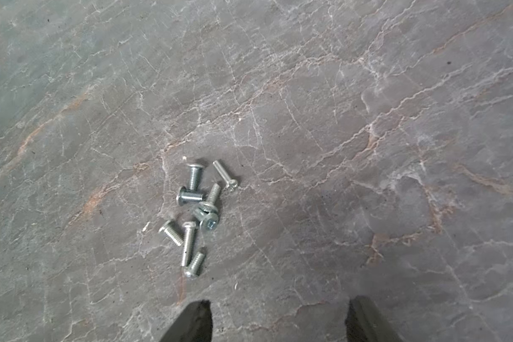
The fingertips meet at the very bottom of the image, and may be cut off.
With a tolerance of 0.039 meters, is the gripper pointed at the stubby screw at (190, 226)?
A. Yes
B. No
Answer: B. No
